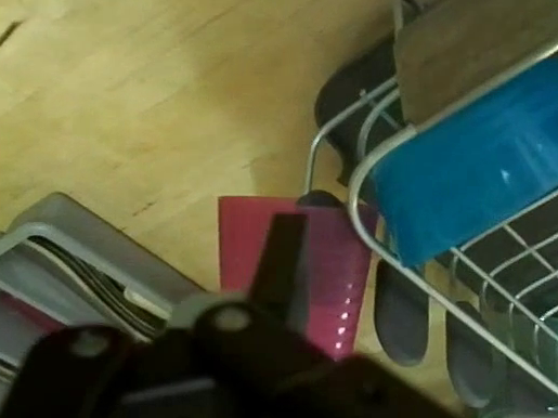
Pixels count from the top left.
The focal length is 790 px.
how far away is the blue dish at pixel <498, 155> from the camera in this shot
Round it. about 0.29 meters
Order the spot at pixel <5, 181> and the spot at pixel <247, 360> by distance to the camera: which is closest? the spot at pixel <247, 360>
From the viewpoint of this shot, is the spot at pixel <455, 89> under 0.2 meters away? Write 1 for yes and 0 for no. 0
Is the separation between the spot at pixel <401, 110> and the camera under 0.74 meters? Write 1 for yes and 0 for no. 1
